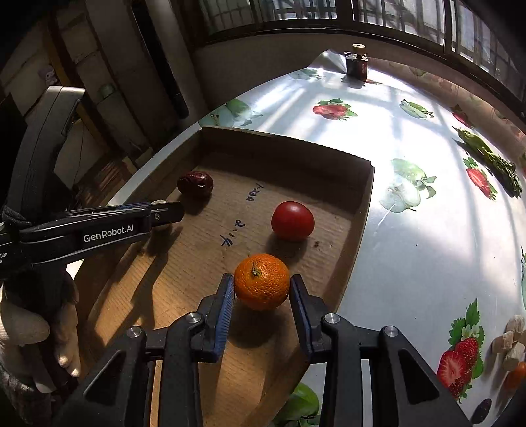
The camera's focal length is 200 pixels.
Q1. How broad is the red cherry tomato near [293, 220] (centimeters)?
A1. Around 3.1 centimeters across.

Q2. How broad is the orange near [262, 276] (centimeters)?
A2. Around 3.2 centimeters across.

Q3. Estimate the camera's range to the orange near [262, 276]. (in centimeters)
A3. About 11.0 centimeters.

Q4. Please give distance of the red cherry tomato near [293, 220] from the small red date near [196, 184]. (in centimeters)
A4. 10.0 centimeters or so.

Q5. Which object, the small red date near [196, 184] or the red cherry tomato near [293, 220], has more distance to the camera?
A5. I'd go with the small red date.

